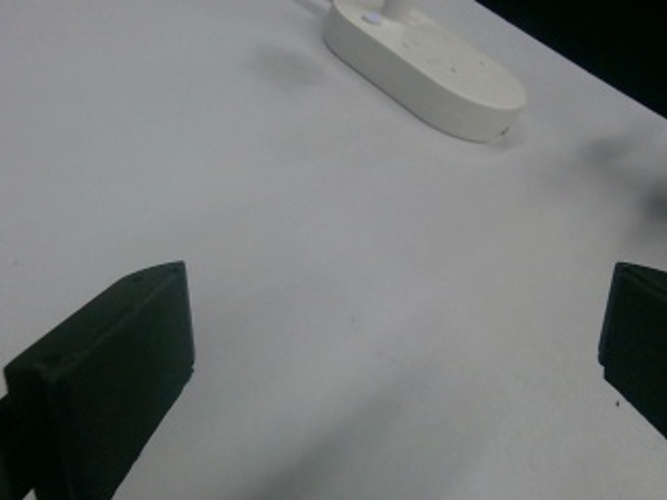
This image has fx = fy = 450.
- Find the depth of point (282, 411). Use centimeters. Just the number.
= 16
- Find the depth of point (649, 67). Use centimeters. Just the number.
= 57
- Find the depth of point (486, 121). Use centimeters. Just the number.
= 31
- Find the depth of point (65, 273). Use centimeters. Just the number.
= 17
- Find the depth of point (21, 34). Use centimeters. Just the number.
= 26
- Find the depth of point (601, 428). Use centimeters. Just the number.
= 19
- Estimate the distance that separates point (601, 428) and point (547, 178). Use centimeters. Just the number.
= 19
